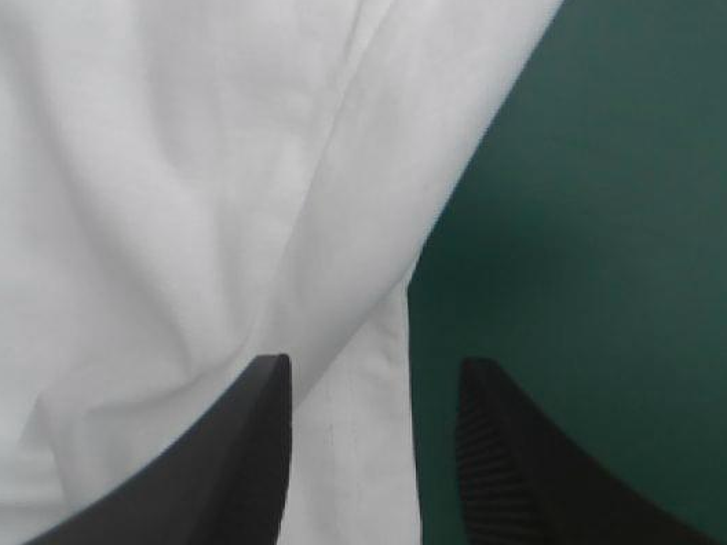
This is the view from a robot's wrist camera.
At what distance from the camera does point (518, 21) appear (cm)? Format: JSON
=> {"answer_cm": 16.1}
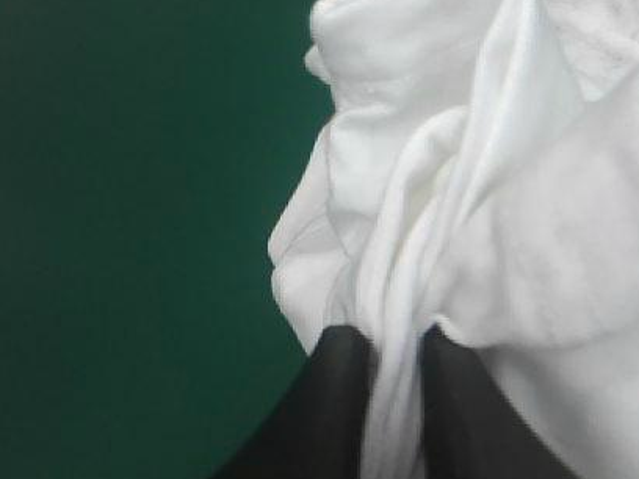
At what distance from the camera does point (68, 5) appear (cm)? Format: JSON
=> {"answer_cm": 45.6}
